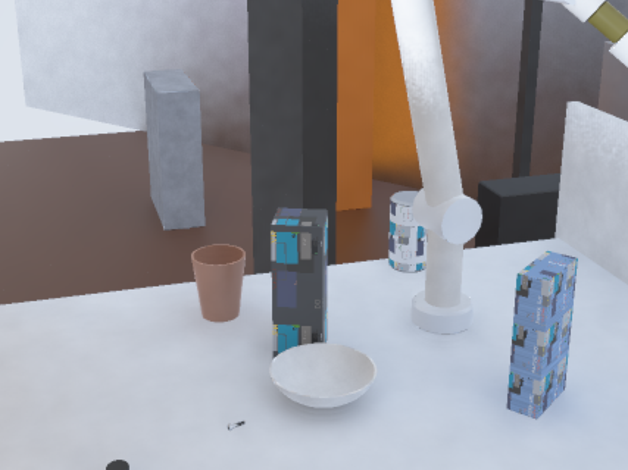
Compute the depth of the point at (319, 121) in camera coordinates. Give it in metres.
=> 2.40 m
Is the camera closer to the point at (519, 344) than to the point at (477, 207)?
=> yes
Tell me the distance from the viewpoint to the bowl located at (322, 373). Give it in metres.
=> 1.22 m
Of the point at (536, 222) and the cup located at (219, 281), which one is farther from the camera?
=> the point at (536, 222)
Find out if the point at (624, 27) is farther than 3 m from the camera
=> no
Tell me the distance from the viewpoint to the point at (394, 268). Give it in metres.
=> 1.53 m
